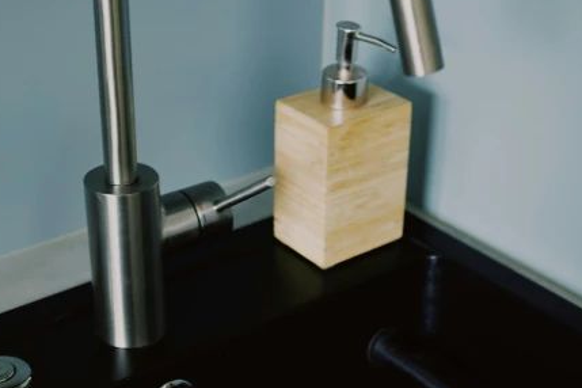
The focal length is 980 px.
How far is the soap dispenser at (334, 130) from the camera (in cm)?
78.8
